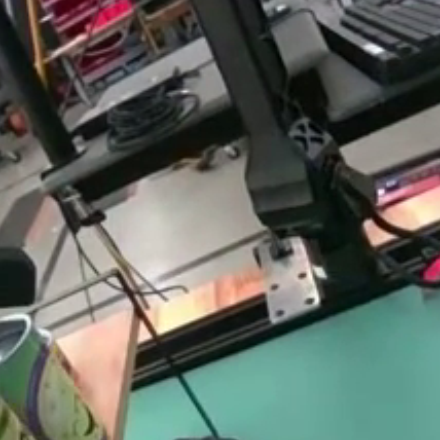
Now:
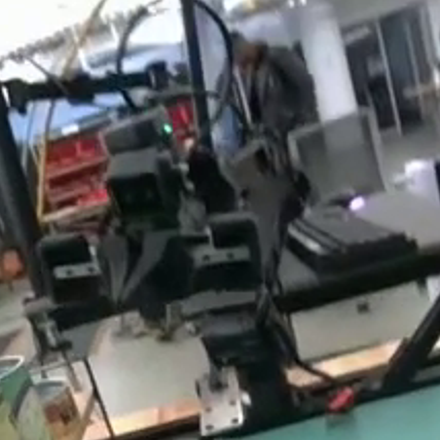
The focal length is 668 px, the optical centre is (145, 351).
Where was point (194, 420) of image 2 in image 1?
[260, 302]
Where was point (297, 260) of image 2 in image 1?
[353, 71]
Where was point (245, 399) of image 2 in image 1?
[319, 273]
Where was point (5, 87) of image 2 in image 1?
out of view
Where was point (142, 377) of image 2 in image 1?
[186, 212]
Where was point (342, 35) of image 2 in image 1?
out of view
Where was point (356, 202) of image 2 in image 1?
out of view
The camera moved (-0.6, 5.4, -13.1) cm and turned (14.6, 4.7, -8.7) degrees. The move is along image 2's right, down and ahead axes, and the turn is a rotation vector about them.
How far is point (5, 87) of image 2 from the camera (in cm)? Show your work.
In image 1: out of view, so can't triangulate
Depth ≈ 113.2 cm
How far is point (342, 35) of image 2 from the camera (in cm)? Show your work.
In image 1: out of view, so can't triangulate
Depth ≈ 439.8 cm
